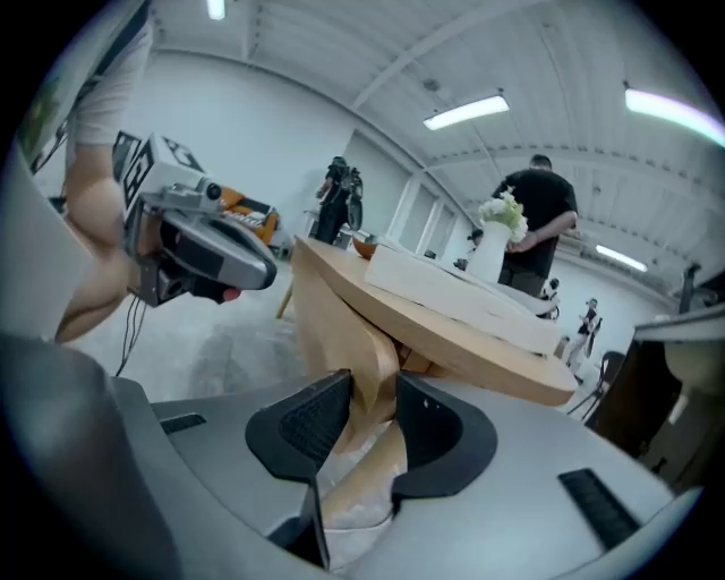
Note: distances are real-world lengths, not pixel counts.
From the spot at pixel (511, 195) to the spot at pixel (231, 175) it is 297.2cm.
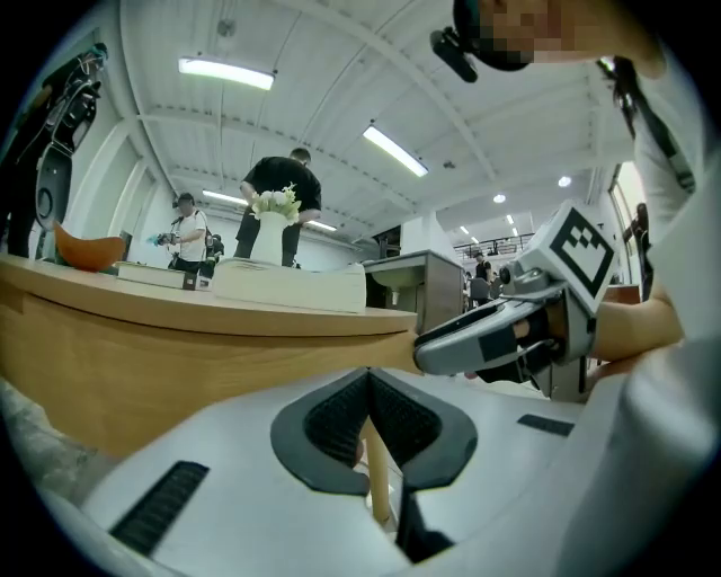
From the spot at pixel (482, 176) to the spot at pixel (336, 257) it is 422.6cm.
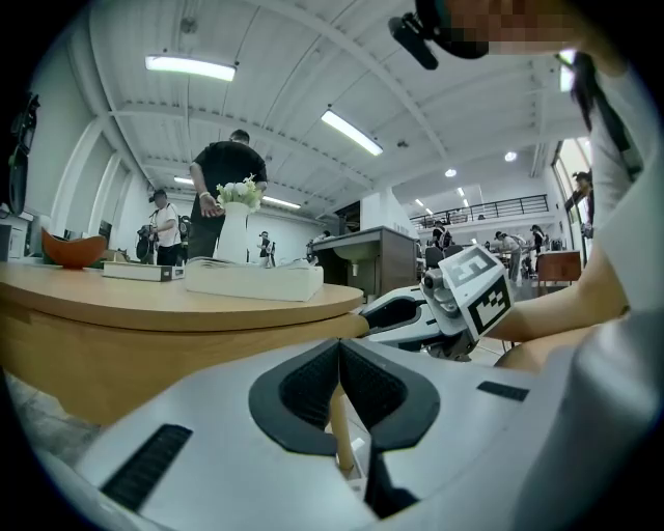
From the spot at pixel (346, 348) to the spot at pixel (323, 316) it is 6.3cm.
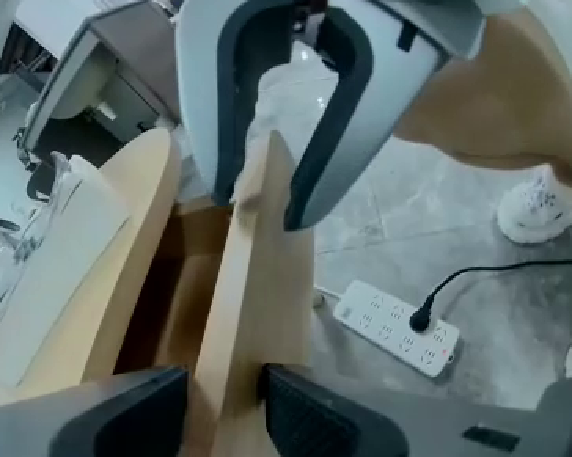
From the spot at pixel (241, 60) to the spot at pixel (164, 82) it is 81.8cm.
